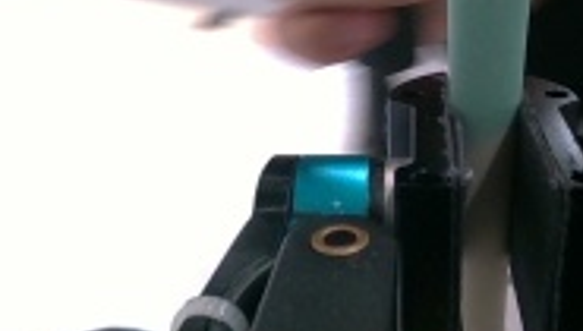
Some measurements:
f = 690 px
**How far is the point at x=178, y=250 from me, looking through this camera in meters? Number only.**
0.330

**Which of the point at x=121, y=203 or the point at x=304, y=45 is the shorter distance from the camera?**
point at x=304, y=45

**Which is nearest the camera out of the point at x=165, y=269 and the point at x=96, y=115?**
point at x=165, y=269

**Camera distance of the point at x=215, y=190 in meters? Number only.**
0.370

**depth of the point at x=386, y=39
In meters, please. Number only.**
0.173

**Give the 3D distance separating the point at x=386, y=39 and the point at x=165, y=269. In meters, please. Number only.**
0.181

